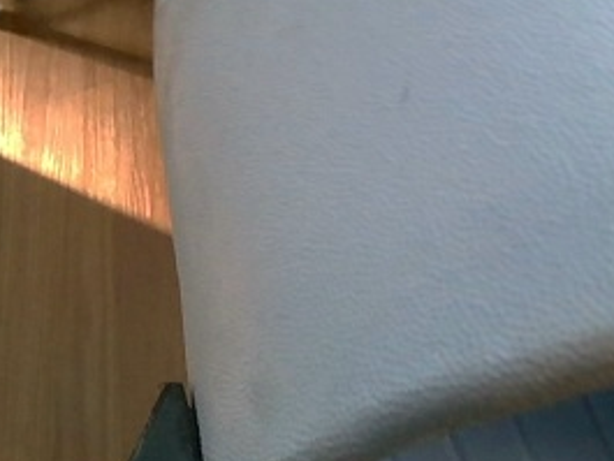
- 3D distance between point x=174, y=42 and the pale blue slide at x=520, y=59: 5 centimetres
- est. distance point x=330, y=61 to point x=311, y=272: 2 centimetres
- Distance (point x=246, y=406, point x=582, y=114): 3 centimetres
- depth margin point x=174, y=42 over point x=362, y=126: 3 centimetres
- viewer distance to the pale blue slide at x=520, y=59: 7 centimetres
- point x=246, y=406 depth from viewpoint: 8 centimetres
- point x=582, y=114 distance to camera: 7 centimetres
- which nearer point x=330, y=61 or point x=33, y=318: Point x=330, y=61
